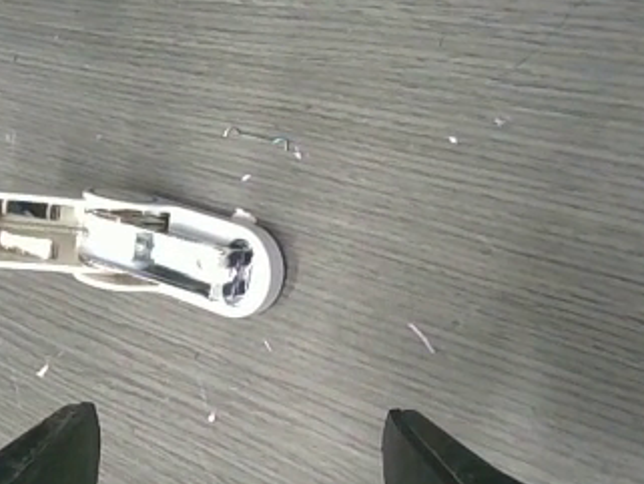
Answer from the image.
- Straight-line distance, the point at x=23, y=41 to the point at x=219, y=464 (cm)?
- 16.2 cm.
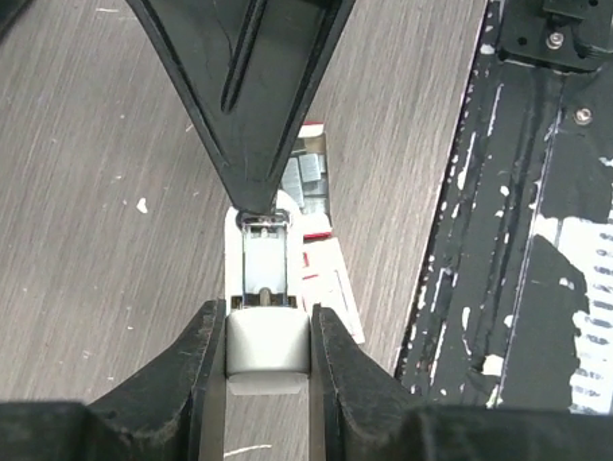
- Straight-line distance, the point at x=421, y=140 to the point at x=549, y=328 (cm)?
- 14.6 cm.
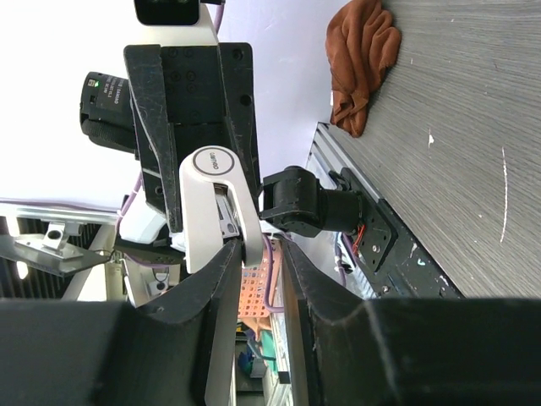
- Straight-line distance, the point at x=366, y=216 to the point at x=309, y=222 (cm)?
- 8.8 cm.
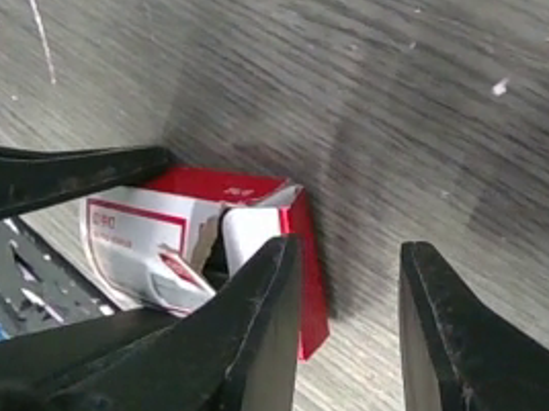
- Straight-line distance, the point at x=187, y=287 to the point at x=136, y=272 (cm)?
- 1.9 cm.
